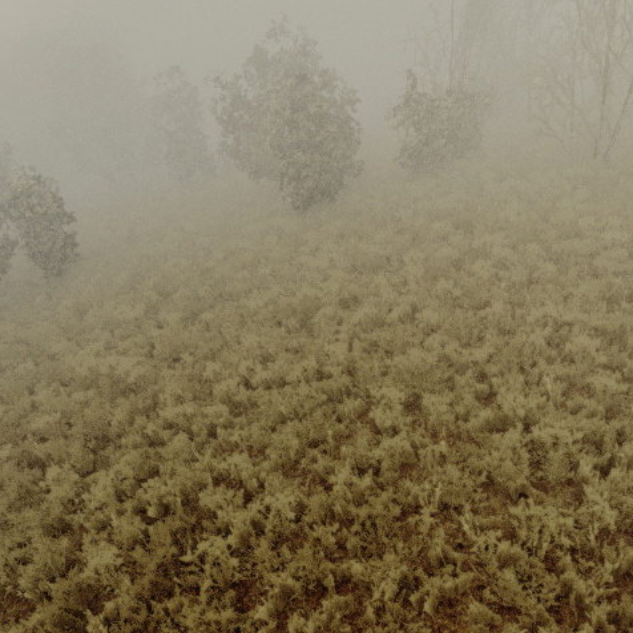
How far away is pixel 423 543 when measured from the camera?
4689mm

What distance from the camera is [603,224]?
10644mm

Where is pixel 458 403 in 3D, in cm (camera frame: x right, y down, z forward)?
(211, 131, 623)

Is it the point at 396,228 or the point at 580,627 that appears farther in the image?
the point at 396,228

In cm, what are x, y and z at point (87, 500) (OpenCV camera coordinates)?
(-349, 281, 629)

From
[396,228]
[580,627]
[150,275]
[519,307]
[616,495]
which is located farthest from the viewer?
[150,275]

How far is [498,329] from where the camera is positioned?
823cm

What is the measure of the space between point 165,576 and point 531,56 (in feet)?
105

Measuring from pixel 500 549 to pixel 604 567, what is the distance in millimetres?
898

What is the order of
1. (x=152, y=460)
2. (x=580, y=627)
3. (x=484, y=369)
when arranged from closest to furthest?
(x=580, y=627) < (x=152, y=460) < (x=484, y=369)

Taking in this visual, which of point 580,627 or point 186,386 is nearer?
point 580,627

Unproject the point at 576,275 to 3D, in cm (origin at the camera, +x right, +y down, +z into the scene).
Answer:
(508, -77, 837)

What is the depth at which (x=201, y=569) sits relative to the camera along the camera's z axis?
5.11 metres

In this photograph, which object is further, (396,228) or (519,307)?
(396,228)

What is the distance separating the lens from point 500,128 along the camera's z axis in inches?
938

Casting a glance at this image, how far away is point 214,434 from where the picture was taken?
7399mm

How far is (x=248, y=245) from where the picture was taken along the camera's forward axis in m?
15.5

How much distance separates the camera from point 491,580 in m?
3.89

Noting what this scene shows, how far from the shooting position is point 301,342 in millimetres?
8738

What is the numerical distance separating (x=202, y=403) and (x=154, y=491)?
1.97m

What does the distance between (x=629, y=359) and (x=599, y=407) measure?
5.33 ft
